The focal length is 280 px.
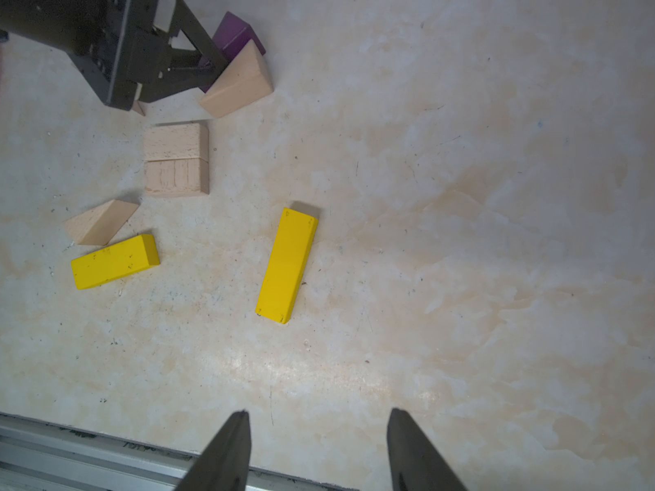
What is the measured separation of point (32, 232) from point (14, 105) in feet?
0.438

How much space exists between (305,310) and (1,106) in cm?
40.7

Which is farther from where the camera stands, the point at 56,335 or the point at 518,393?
the point at 56,335

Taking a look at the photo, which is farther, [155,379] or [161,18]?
[155,379]

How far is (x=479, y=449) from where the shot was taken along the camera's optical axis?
22.0 cm

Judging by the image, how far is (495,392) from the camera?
0.217m

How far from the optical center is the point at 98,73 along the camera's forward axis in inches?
6.29

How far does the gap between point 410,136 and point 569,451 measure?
257 millimetres

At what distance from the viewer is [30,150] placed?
29.9cm

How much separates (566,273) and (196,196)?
0.314m

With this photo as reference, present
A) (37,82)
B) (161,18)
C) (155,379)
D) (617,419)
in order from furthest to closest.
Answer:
1. (37,82)
2. (155,379)
3. (617,419)
4. (161,18)

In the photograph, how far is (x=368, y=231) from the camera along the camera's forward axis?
234 mm

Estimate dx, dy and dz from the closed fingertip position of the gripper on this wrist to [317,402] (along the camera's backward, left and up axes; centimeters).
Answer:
(-14.9, 0.8, -7.8)

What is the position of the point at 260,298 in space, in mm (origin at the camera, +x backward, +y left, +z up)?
(-236, 58, -43)

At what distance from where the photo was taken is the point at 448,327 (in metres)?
0.223

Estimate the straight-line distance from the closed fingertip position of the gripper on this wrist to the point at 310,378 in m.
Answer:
0.161

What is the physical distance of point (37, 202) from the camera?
298mm

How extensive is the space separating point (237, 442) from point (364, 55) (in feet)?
0.856

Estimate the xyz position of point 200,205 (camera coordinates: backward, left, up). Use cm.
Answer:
(-26.2, 12.1, 3.6)

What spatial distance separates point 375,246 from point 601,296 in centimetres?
16.6

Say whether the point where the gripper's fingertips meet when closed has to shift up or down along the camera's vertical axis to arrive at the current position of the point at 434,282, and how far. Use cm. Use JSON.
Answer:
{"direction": "up", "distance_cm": 2.5}

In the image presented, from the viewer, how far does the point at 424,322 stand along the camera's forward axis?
226 mm

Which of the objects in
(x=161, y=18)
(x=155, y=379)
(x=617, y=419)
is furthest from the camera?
(x=155, y=379)

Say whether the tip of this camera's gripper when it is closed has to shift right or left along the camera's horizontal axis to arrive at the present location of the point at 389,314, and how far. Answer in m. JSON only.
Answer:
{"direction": "right", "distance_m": 0.054}

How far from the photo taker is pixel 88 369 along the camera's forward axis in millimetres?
287

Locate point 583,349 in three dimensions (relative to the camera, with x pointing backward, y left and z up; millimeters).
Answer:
(-207, -190, -72)

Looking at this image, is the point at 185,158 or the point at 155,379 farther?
the point at 155,379
